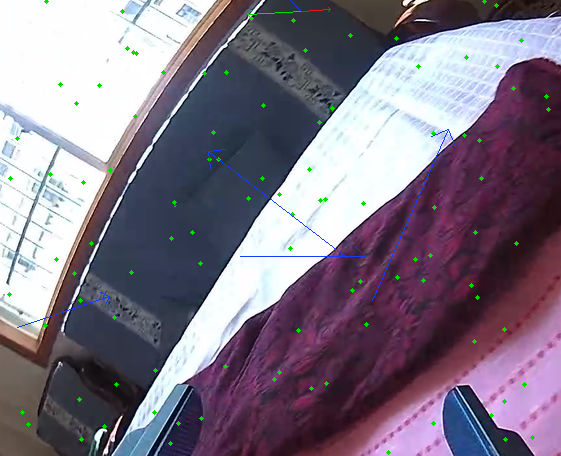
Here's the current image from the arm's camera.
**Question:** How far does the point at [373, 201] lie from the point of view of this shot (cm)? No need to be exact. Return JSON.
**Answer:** {"result_cm": 41}

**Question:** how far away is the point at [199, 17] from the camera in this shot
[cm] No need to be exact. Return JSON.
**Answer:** {"result_cm": 145}

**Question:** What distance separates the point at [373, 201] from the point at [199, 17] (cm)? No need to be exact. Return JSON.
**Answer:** {"result_cm": 141}

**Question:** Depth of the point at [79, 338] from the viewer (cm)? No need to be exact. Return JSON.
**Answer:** {"result_cm": 137}

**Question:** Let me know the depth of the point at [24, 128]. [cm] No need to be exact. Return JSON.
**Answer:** {"result_cm": 147}

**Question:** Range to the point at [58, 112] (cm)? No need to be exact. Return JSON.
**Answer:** {"result_cm": 150}

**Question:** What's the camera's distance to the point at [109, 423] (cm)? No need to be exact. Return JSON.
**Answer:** {"result_cm": 142}

